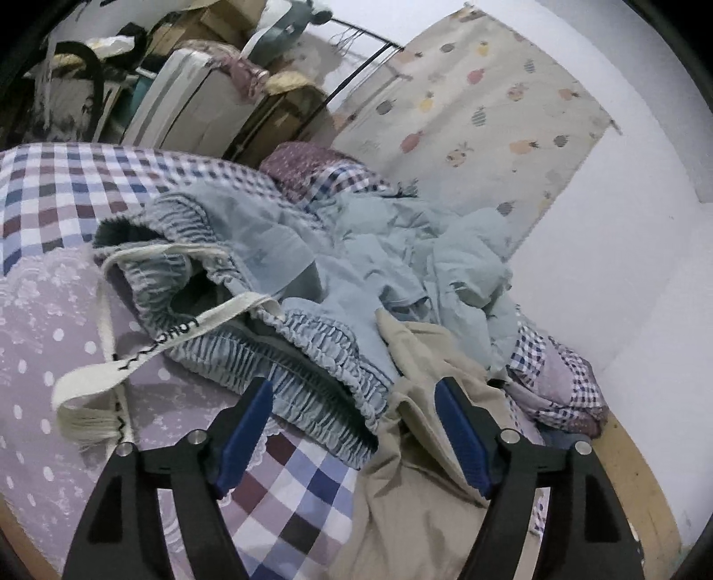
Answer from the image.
Give me the depth of point [451, 297].
The depth is 57.0 centimetres.
Give me the depth of the fruit-print curtain seen at [491, 103].
The depth is 99.6 centimetres.
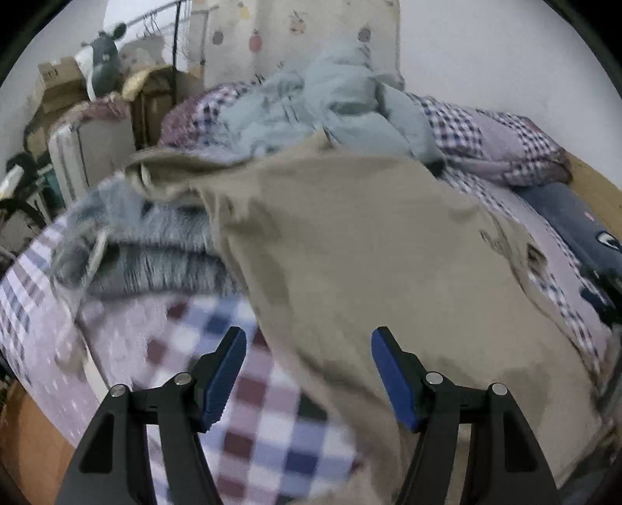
Give me the depth of the checked bed seen at [272, 439].
The depth is 13.6 centimetres.
Give me the depth of the beige T-shirt seen at [369, 249].
The depth is 24.0 centimetres.
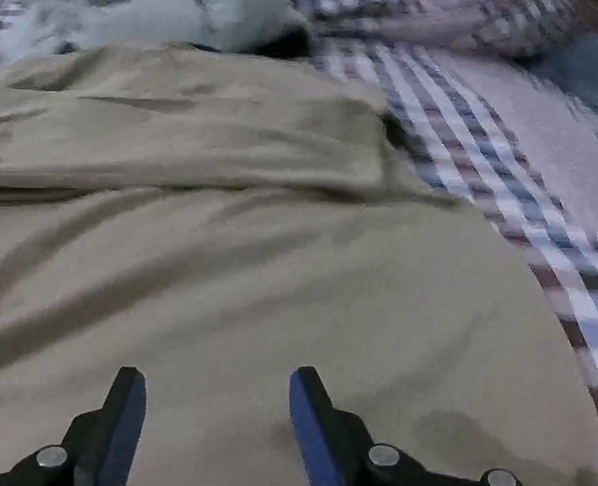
Give me the depth of the beige garment seen at [198, 277].
The depth is 20.6 centimetres.
Give me the depth of point [295, 150].
The depth is 30.9 centimetres.
